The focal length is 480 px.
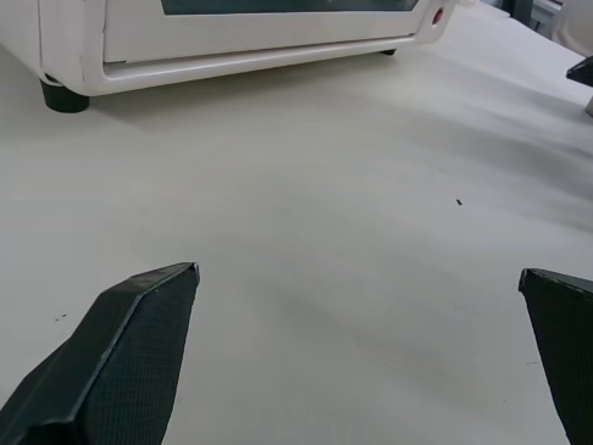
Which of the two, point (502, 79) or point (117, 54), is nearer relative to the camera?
point (117, 54)

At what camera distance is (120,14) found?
0.20m

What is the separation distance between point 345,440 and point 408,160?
0.18 metres

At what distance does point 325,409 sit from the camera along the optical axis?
5.36 inches

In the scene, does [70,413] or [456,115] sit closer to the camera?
[70,413]

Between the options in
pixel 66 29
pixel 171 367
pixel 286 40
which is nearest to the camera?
pixel 171 367

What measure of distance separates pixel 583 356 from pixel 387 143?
0.714 ft

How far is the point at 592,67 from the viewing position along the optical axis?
0.37 m

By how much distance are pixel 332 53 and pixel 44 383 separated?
296mm

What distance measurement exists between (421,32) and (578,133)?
15.1 cm

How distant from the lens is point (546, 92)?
1.436 ft

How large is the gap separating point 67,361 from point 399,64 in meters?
0.39

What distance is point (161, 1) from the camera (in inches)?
8.15

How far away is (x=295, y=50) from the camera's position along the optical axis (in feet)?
0.96

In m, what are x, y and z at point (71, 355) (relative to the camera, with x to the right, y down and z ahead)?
(-0.030, 0.018, 0.066)

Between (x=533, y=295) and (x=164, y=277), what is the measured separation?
7.4 centimetres

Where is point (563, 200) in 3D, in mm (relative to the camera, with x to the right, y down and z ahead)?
(161, -13, 281)

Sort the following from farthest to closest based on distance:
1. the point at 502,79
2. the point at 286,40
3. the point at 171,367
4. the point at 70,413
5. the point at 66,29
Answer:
1. the point at 502,79
2. the point at 286,40
3. the point at 66,29
4. the point at 171,367
5. the point at 70,413

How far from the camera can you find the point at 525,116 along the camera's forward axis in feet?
1.23

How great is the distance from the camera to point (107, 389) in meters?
0.06

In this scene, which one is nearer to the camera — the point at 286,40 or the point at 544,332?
the point at 544,332

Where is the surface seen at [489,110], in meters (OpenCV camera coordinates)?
(0.149, -0.087, 0.367)

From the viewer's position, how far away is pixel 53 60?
200 millimetres
